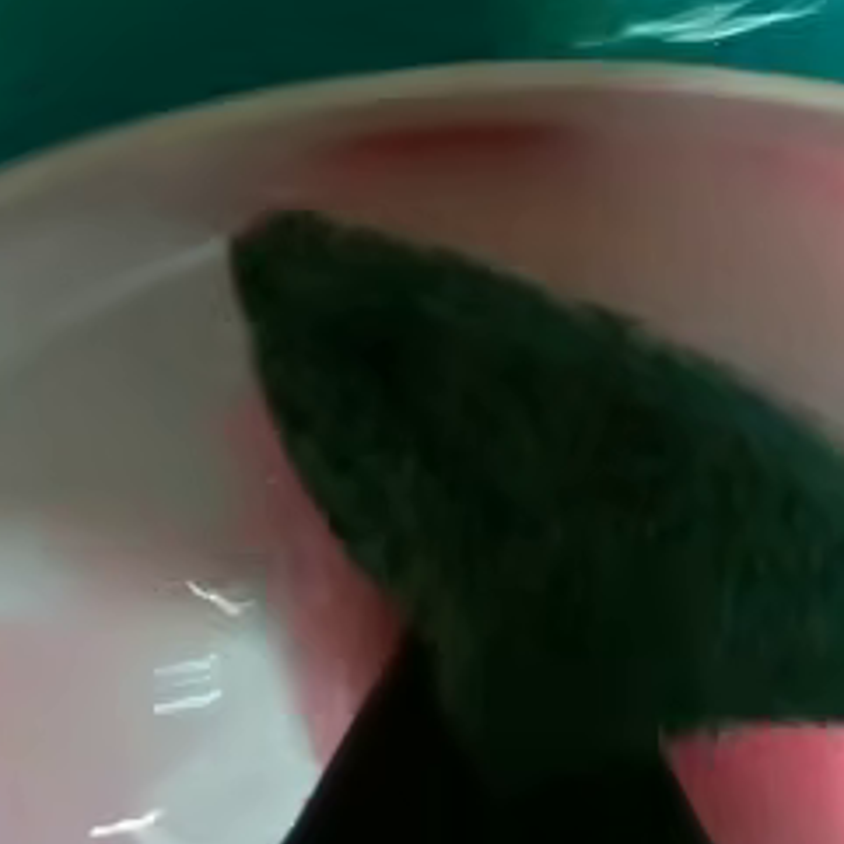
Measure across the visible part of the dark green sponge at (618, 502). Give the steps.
Physical size: about 3.3 cm
Opposite edges: (464, 737), (710, 362)
Apparent size = sqrt((710 - 464)^2 + (737 - 362)^2) = 448 px
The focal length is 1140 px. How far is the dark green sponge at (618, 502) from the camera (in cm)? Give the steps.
Distance from the camera = focal length * physical size / apparent size = 1140 * 3.3 / 448 = 8.4 cm
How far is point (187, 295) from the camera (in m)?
0.09
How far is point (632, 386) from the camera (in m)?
0.09
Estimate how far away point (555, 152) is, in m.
0.09
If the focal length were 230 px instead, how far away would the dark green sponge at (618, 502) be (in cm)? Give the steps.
Distance from the camera = focal length * physical size / apparent size = 230 * 3.3 / 448 = 1.7 cm
